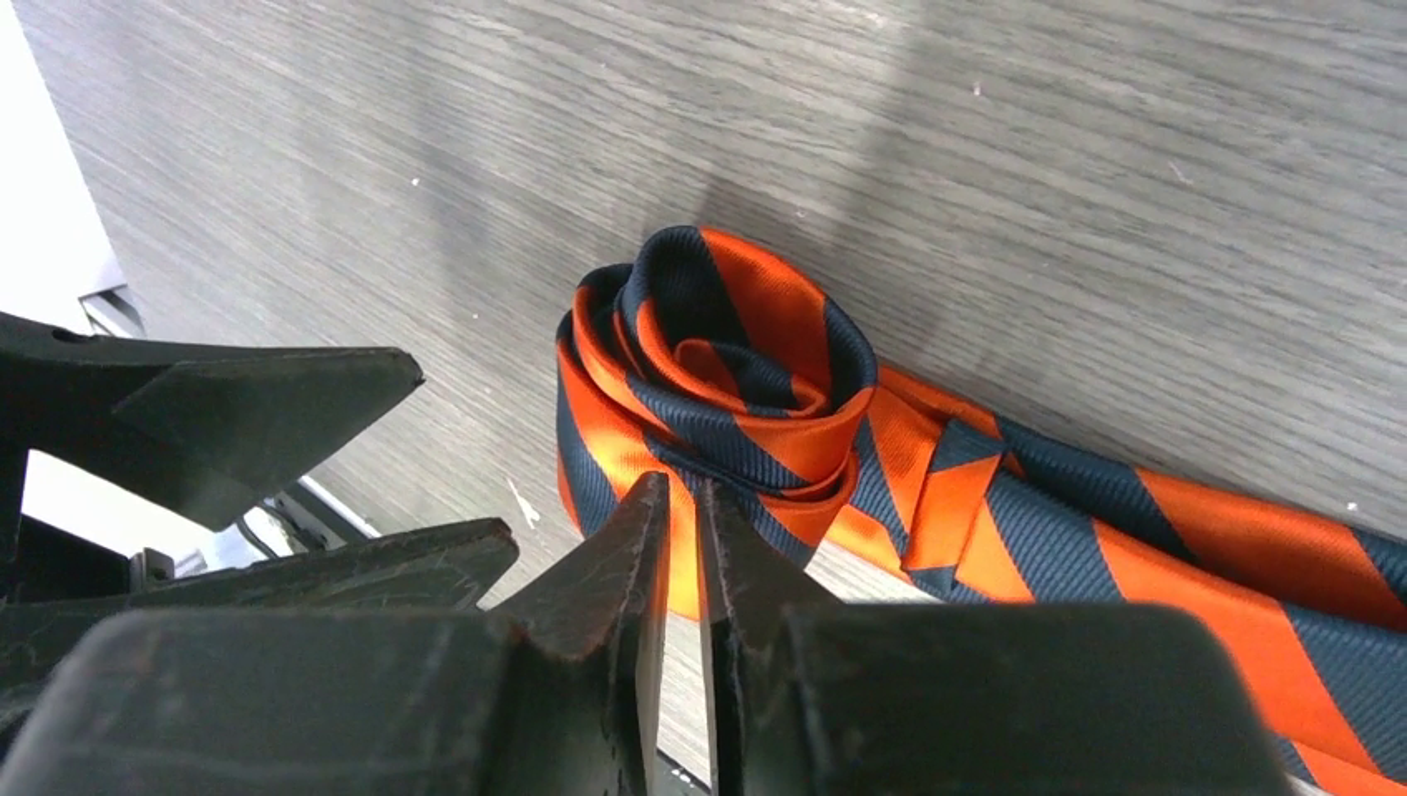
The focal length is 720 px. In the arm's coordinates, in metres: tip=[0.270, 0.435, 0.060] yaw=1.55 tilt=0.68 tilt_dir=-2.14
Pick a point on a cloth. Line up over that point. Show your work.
Cloth: at (725, 382)
Going straight down, the gripper lands at: (785, 401)
Gap right in the picture ≈ 0.001 m
Gap up in the picture ≈ 0.020 m
Picture right, in the arm's axes = (cos(yaw), sin(yaw)) = (cos(1.55), sin(1.55)) = (0.021, 1.000)
Picture up, in the arm's axes = (-sin(yaw), cos(yaw)) = (-1.000, 0.021)
Move = gap right × picture right + gap up × picture up = 0.001 × (0.021, 1.000) + 0.020 × (-1.000, 0.021) = (-0.020, 0.001) m
Target = tip + move = (0.270, 0.435) + (-0.020, 0.001) = (0.250, 0.436) m
Distance to move = √((-0.020)² + 0.001²) = 0.02002 m
Already lined up (within 0.02 m)? 0.02002 ≥ 0.02, so no
